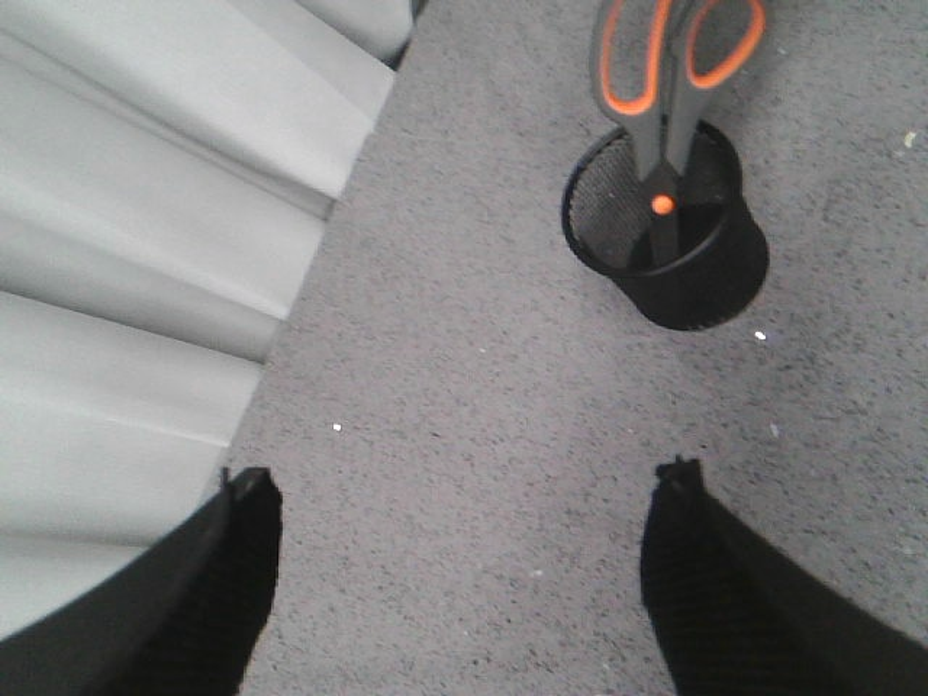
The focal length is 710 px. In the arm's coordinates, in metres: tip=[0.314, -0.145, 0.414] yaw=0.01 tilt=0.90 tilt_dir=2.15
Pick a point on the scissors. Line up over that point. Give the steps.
Scissors: pixel (661, 152)
Going straight down, the gripper lands at: (788, 577)
Offset right in the image ≈ -0.017 m
Offset up in the image ≈ 0.194 m
Image right, in the arm's axes = (cos(yaw), sin(yaw)) = (cos(0.01), sin(0.01)) = (1.000, 0.010)
Image up, in the arm's axes = (-sin(yaw), cos(yaw)) = (-0.010, 1.000)
Move = offset right × image right + offset up × image up = -0.017 × (1.000, 0.010) + 0.194 × (-0.010, 1.000) = (-0.019, 0.194) m
Target = tip + move = (0.314, -0.145) + (-0.019, 0.194) = (0.295, 0.049) m
Distance to move = √((-0.019)² + 0.194²) = 0.195 m
Lined up before moving (within 0.02 m)? 0.195 ≥ 0.02, so no
